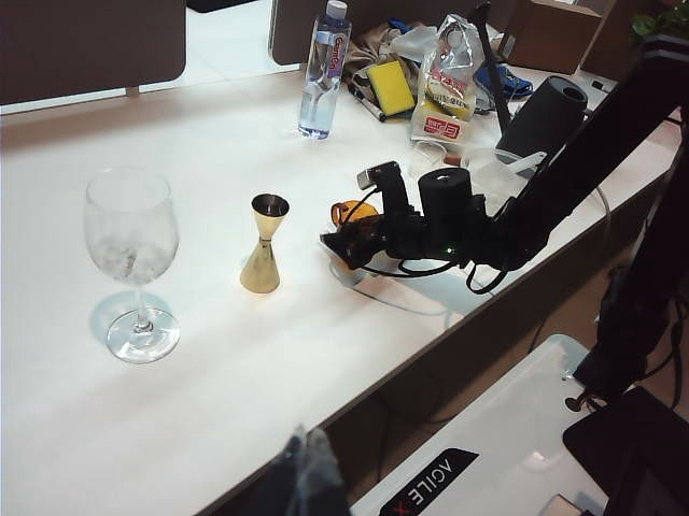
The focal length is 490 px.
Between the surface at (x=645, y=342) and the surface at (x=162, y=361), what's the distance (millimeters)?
Estimated: 530 mm.

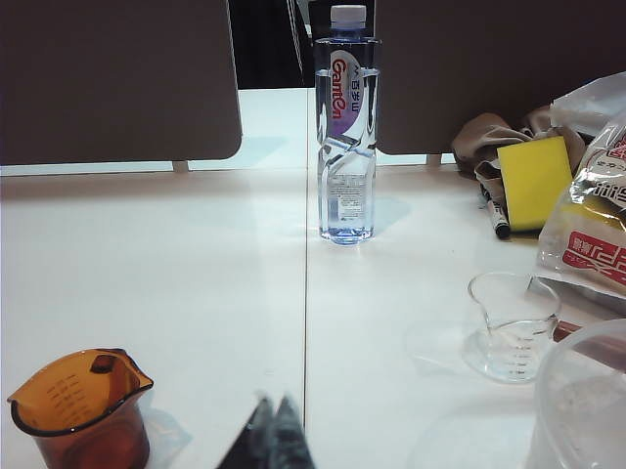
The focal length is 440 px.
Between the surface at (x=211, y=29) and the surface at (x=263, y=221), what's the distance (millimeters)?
Estimated: 275 mm.

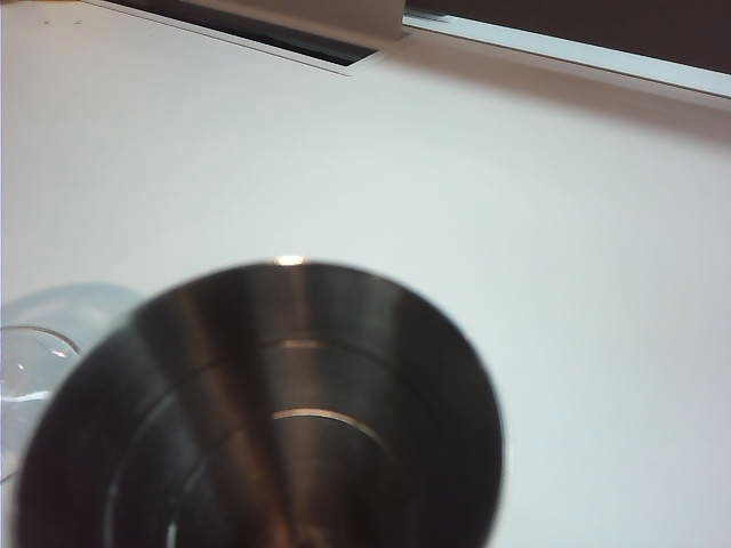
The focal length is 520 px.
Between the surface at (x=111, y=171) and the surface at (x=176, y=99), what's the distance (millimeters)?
Estimated: 106 mm.

